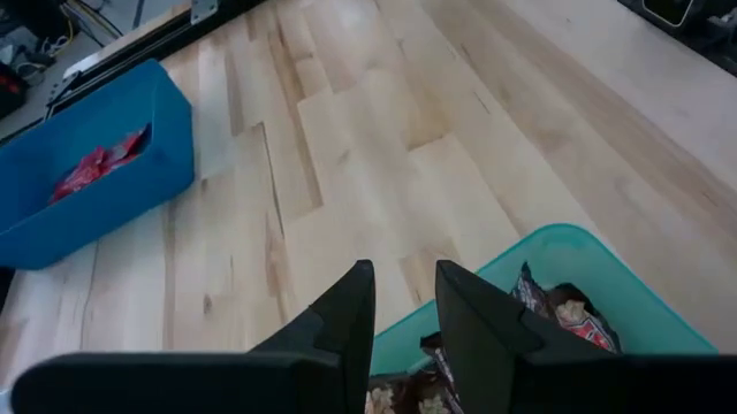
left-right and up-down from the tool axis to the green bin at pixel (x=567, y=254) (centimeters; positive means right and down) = 9.2, 3.3
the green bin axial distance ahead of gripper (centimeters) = 7.9
